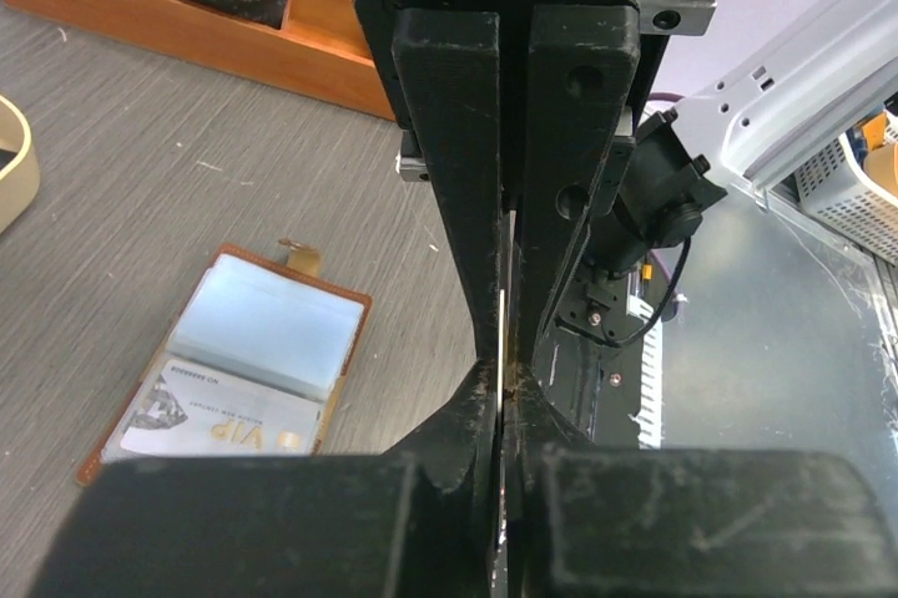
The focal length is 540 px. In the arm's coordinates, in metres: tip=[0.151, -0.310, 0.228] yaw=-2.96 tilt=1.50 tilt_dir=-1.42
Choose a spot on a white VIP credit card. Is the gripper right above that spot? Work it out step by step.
White VIP credit card: at (205, 414)
Where the gripper would land: (340, 528)
Offset right in the image: about -0.084 m
Offset up in the image: about 0.046 m
Image right, in the arm's axes = (cos(yaw), sin(yaw)) = (cos(-2.96), sin(-2.96)) = (-0.984, -0.181)
Image up, in the arm's axes = (-sin(yaw), cos(yaw)) = (0.181, -0.984)
Move = offset right * image right + offset up * image up = -0.084 * (-0.984, -0.181) + 0.046 * (0.181, -0.984) = (0.091, -0.030) m
Target = tip + move = (0.151, -0.310) + (0.091, -0.030) = (0.242, -0.340) m
Length of the move = sqrt(0.091^2 + (-0.030)^2) = 0.096 m
Lined up (within 0.02 m)? 0.096 >= 0.02, so no
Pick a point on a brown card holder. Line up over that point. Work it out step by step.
Brown card holder: at (299, 268)
Where the gripper would land: (340, 528)
Offset right in the image: about -0.059 m
Offset up in the image: about 0.155 m
Image right, in the arm's axes = (cos(yaw), sin(yaw)) = (cos(-2.96), sin(-2.96)) = (-0.984, -0.181)
Image up, in the arm's axes = (-sin(yaw), cos(yaw)) = (0.181, -0.984)
Move = offset right * image right + offset up * image up = -0.059 * (-0.984, -0.181) + 0.155 * (0.181, -0.984) = (0.086, -0.142) m
Target = tip + move = (0.151, -0.310) + (0.086, -0.142) = (0.237, -0.452) m
Length of the move = sqrt(0.086^2 + (-0.142)^2) = 0.166 m
Lined up before the move (within 0.02 m)? 0.166 >= 0.02, so no
